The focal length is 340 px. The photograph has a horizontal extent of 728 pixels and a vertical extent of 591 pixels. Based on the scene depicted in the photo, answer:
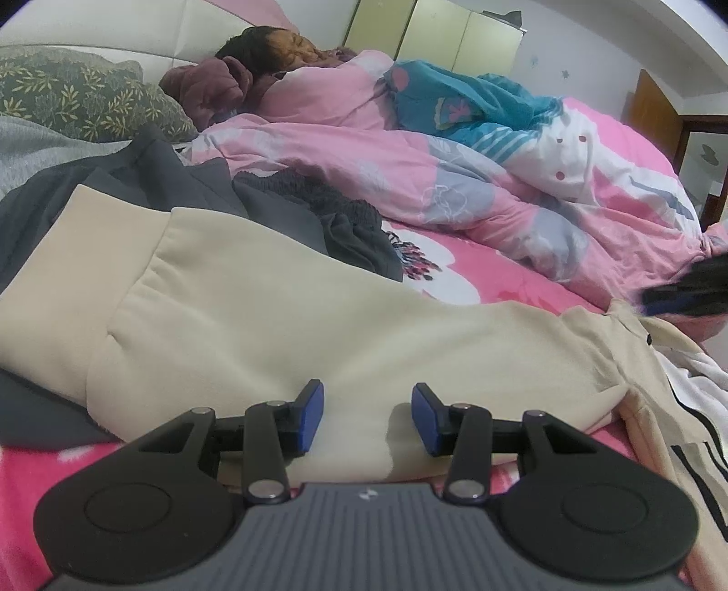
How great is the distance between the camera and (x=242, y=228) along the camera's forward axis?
6.87 inches

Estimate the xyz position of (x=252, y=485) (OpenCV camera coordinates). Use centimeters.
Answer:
(-2.4, 3.6, 6.1)

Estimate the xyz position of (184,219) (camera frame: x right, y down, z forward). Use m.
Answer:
(-0.096, -0.049, 0.155)

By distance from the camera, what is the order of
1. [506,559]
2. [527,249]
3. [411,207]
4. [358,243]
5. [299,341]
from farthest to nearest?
[527,249]
[411,207]
[358,243]
[299,341]
[506,559]

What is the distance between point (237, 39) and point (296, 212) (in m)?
0.69

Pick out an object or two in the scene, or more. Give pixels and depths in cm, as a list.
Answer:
- cream garment (255, 318): 15.5 cm
- pink quilt (410, 182): 48.8 cm
- pink flowered bed sheet (478, 273): 44.0 cm

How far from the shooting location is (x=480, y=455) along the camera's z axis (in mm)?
73

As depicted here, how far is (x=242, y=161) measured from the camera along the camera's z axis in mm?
364

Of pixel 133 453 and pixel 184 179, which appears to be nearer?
pixel 133 453

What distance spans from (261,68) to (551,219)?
72.7cm

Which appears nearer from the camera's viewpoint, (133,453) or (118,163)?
(133,453)

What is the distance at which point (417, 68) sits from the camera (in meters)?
0.59

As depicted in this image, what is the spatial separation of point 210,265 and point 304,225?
13.6 centimetres

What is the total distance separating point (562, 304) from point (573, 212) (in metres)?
0.32

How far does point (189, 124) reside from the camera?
436 millimetres

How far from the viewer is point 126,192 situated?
157 millimetres

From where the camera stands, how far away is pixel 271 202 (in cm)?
26.9

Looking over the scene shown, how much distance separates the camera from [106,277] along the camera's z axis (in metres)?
0.12
